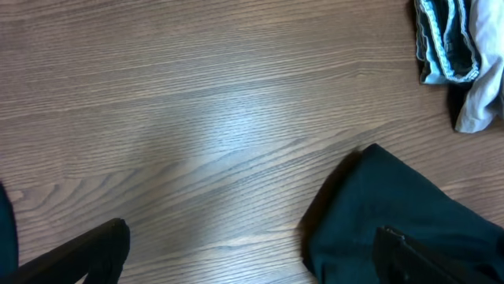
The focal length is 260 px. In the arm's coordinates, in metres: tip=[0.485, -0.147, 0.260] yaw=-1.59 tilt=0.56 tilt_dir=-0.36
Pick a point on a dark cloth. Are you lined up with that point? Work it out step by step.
Dark cloth: at (387, 196)
Spot straight below the gripper: (212, 179)
Error right in the picture ≈ 0.235 m
Error up in the picture ≈ -0.020 m
Picture right, in the arm's axes = (cos(yaw), sin(yaw)) = (cos(-1.59), sin(-1.59)) = (-0.019, -1.000)
Picture up, in the arm's axes = (-sin(yaw), cos(yaw)) = (1.000, -0.019)
Move = error right * picture right + error up * picture up = 0.235 * (-0.019, -1.000) + (-0.020) * (1.000, -0.019) = (-0.024, -0.235) m
New position = tip + move = (0.485, -0.147) + (-0.024, -0.235) = (0.461, -0.382) m
Distance to move = sqrt((-0.024)^2 + (-0.235)^2) = 0.236 m
Lined up (within 0.02 m)? 0.236 >= 0.02, so no
